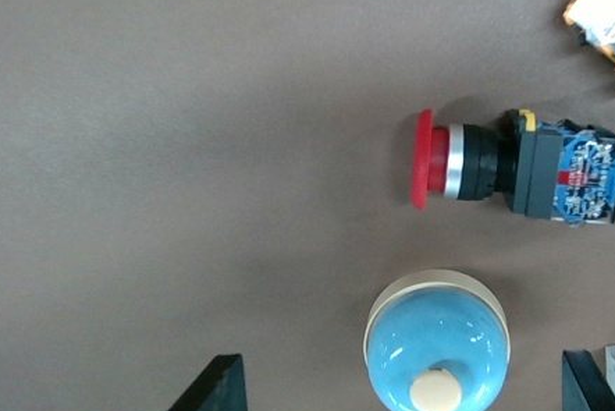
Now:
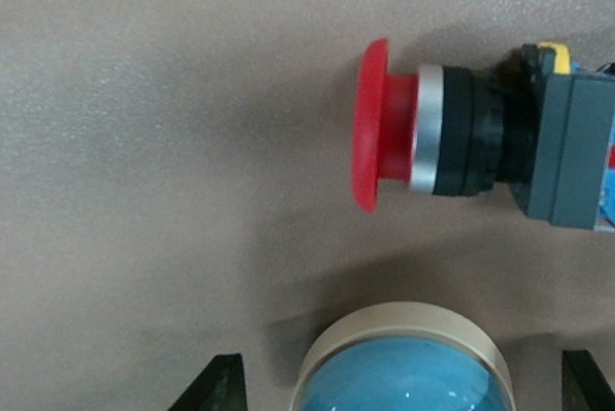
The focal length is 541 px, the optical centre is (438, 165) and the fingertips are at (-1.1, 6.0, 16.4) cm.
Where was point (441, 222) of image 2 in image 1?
[461, 217]
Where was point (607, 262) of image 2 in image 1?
[560, 239]
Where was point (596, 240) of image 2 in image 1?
[552, 225]
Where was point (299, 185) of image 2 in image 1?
[373, 194]
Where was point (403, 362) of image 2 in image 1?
[438, 303]
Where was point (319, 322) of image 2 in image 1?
[382, 282]
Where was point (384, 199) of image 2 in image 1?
[429, 202]
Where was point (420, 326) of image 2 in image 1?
[449, 283]
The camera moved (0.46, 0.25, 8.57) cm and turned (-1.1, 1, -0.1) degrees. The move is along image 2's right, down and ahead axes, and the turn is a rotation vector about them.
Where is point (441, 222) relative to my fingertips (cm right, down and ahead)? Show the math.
Same point in image 1: (461, 217)
Lens distortion: small
Without the rotation = (461, 217) rotated by (1.1, -1, 0.1) degrees = (451, 207)
Shift in y = 207 - 222 = -15 px
Pixels from centre = 207 - 165 = 42 px
Depth = (focal length * move down - pixels from centre * move ahead) / shift = (541 * 0.25 - 42 * 8.57) / (-15) = (135.25 - 359.94) / (-15) = -224.69 / (-15) = 15.0 cm
Right of the camera = (x - centre x) * depth / focal length = (441 - 438) * 15.0 / 541 = 0.1 cm
Down from the camera = (y - centre y) * depth / focal length = (222 - 165) * 15.0 / 541 = 1.6 cm
From the fingertips = (right, down, depth) - fingertips = (0.1, 1.6, 15.0) - (-1.1, 6.0, 16.4) = (1.2, -4.4, -1.4) cm
Would the fingertips close on that exact spot? no
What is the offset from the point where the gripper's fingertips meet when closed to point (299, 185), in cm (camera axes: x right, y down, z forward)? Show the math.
Same point in image 1: (373, 194)
Lens distortion: small
Without the rotation = (373, 194) rotated by (1.1, -1, 0.1) degrees = (363, 184)
Shift in x = 363 - 299 = 64 px
Pixels from centre = 363 - 438 = -75 px
Depth = (focal length * move right - pixels from centre * move ahead) / shift = (541 * 0.46 - (-75) * 8.57) / 64 = (248.86 - (-642.75)) / 64 = 891.61 / 64 = 13.9 cm
Right of the camera = (x - centre x) * depth / focal length = (299 - 438) * 13.9 / 541 = -3.6 cm
Down from the camera = (y - centre y) * depth / focal length = (185 - 165) * 13.9 / 541 = 0.5 cm
From the fingertips = (right, down, depth) - fingertips = (-3.6, 0.5, 13.9) - (-1.1, 6.0, 16.4) = (-2.5, -5.5, -2.5) cm
Would the fingertips close on that exact spot? no
